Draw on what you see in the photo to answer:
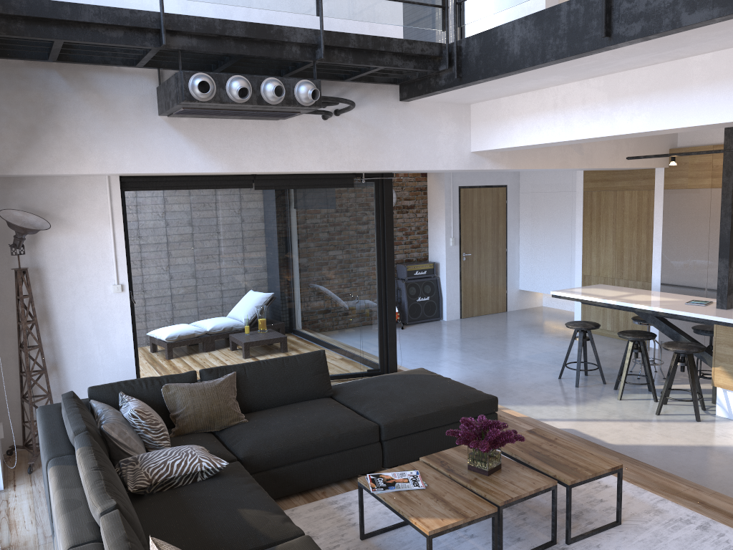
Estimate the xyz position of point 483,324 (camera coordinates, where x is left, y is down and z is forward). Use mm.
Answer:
(-1816, 609, 9846)

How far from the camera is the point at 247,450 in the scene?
12.5 feet

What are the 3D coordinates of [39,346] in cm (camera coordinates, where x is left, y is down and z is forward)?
(237, 45, 459)

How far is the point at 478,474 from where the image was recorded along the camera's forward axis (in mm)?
3369

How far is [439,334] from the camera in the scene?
9199mm

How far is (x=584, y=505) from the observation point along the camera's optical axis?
12.2 ft

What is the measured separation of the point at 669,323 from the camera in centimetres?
634

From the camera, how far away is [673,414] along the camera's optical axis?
18.8 feet

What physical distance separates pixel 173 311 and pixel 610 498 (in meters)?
4.12

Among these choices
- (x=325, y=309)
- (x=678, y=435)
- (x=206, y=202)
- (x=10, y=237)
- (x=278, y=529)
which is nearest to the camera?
(x=278, y=529)

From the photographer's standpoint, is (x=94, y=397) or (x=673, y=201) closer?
(x=94, y=397)

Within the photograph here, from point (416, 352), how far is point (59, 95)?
522 cm

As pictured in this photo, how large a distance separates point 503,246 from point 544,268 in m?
0.76

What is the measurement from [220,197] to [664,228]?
5.33 m

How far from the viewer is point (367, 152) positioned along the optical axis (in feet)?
18.3

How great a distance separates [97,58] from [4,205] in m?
1.27

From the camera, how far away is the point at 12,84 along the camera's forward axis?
4.20 m

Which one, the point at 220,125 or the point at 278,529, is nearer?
the point at 278,529

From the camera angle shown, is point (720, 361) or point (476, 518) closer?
point (476, 518)

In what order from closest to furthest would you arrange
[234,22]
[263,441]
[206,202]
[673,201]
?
[263,441] → [234,22] → [206,202] → [673,201]

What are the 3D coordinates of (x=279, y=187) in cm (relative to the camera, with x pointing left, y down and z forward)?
(78, -87, 570)

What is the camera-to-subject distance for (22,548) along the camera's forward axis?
345 cm

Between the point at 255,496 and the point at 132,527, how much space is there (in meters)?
0.76
